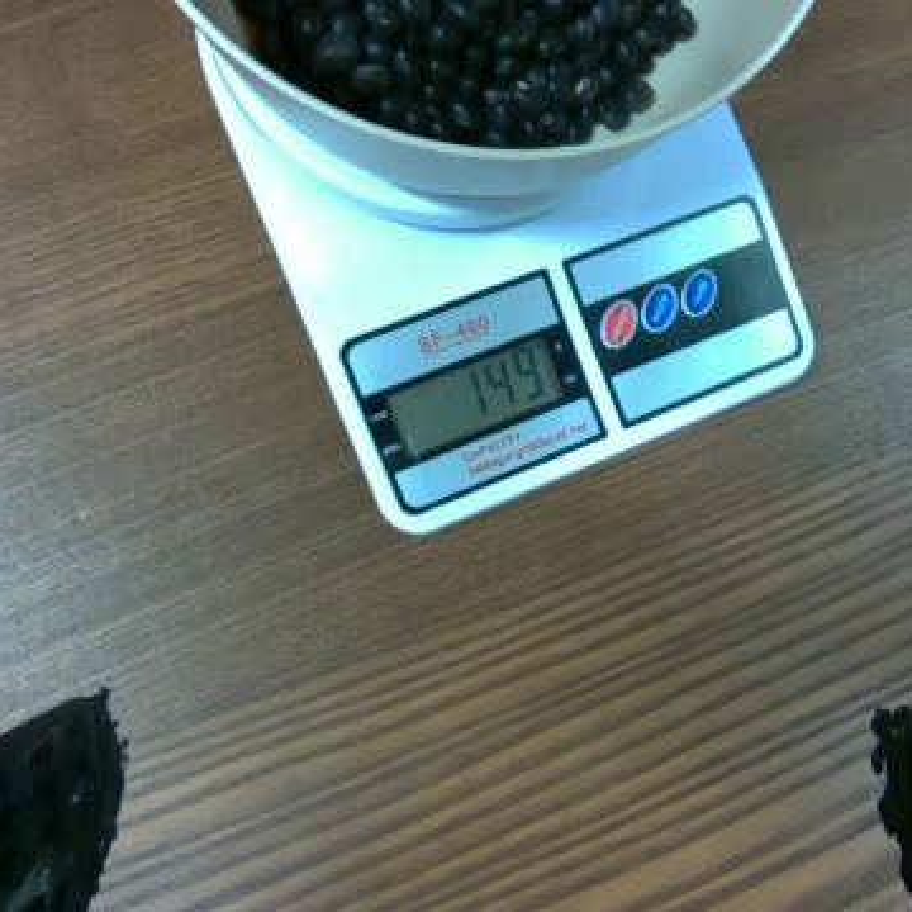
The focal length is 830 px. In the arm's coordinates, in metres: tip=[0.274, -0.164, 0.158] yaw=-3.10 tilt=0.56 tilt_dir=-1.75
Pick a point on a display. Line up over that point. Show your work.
Display: at (500, 388)
Where the gripper would land: (447, 612)
Gap right in the picture ≈ 0.015 m
Gap up in the picture ≈ 0.069 m
Picture right, in the arm's axes = (cos(yaw), sin(yaw)) = (cos(-3.10), sin(-3.10)) = (-0.999, -0.042)
Picture up, in the arm's axes = (-sin(yaw), cos(yaw)) = (0.042, -0.999)
Move = gap right × picture right + gap up × picture up = 0.015 × (-0.999, -0.042) + 0.069 × (0.042, -0.999) = (-0.012, -0.070) m
Goal = tip + move = (0.274, -0.164) + (-0.012, -0.070) = (0.262, -0.234) m
Length of the move = √((-0.012)² + (-0.070)²) = 0.071 m
Lined up already (within 0.02 m)? 0.071 ≥ 0.02, so no
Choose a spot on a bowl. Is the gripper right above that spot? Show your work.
Bowl: at (482, 168)
Where the gripper would land: (447, 612)
Gap right in the picture ≈ 0.002 m
Gap up in the picture ≈ 0.104 m
Picture right, in the arm's axes = (cos(yaw), sin(yaw)) = (cos(-3.10), sin(-3.10)) = (-0.999, -0.042)
Picture up, in the arm's axes = (-sin(yaw), cos(yaw)) = (0.042, -0.999)
Move = gap right × picture right + gap up × picture up = 0.002 × (-0.999, -0.042) + 0.104 × (0.042, -0.999) = (0.002, -0.104) m
Goal = tip + move = (0.274, -0.164) + (0.002, -0.104) = (0.276, -0.268) m
Length of the move = √(0.002² + (-0.104)²) = 0.104 m
Lined up (within 0.02 m)? 0.104 ≥ 0.02, so no
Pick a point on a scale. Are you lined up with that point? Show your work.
Scale: at (538, 328)
Where the gripper would land: (447, 612)
Gap right in the picture ≈ 0.026 m
Gap up in the picture ≈ 0.088 m
Picture right, in the arm's axes = (cos(yaw), sin(yaw)) = (cos(-3.10), sin(-3.10)) = (-0.999, -0.042)
Picture up, in the arm's axes = (-sin(yaw), cos(yaw)) = (0.042, -0.999)
Move = gap right × picture right + gap up × picture up = 0.026 × (-0.999, -0.042) + 0.088 × (0.042, -0.999) = (-0.022, -0.089) m
Goal = tip + move = (0.274, -0.164) + (-0.022, -0.089) = (0.252, -0.253) m
Length of the move = √((-0.022)² + (-0.089)²) = 0.092 m
Lined up (within 0.02 m)? 0.092 ≥ 0.02, so no
